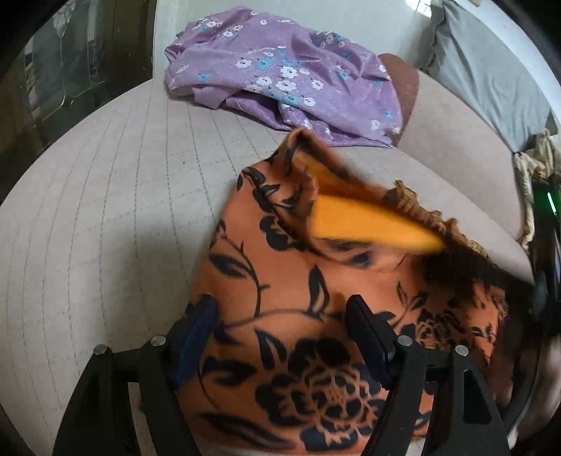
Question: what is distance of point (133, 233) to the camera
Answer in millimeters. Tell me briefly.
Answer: 147 millimetres from the camera.

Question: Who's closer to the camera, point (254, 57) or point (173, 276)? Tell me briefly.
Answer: The closer one is point (173, 276).

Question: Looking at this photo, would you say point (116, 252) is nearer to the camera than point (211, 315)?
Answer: Nope.

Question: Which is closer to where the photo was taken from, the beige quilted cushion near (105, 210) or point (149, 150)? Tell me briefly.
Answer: It's the beige quilted cushion near (105, 210).

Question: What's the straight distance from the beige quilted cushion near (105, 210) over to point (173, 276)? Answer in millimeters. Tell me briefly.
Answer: Straight line: 101 millimetres.

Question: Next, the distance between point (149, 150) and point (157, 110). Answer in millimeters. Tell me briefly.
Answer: I get 127 millimetres.

